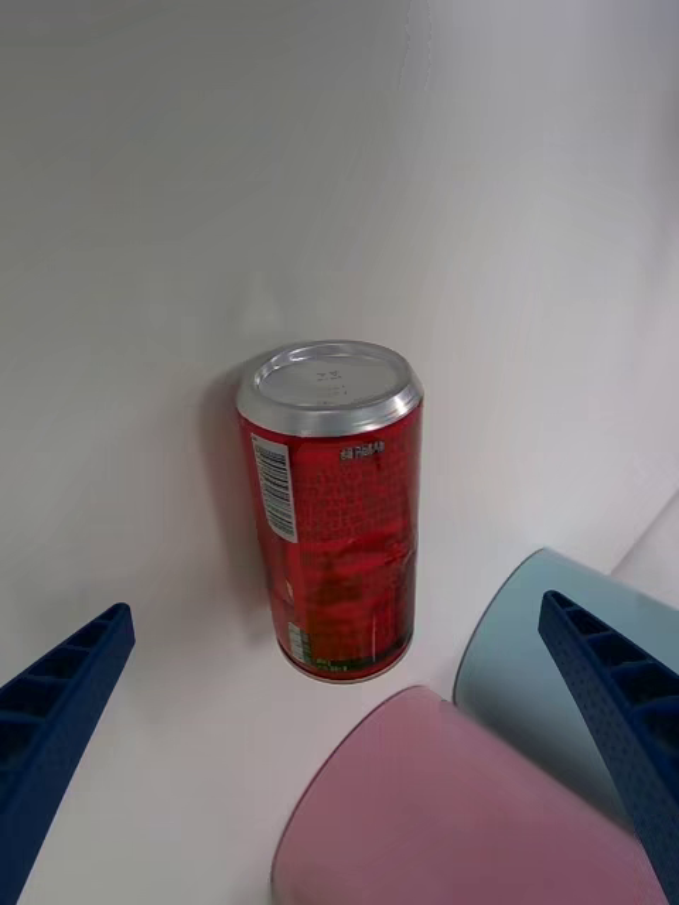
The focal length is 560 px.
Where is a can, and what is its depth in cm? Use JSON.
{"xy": [333, 457], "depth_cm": 13.8}
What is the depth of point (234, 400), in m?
0.17
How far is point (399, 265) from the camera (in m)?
0.20
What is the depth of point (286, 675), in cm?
24.2
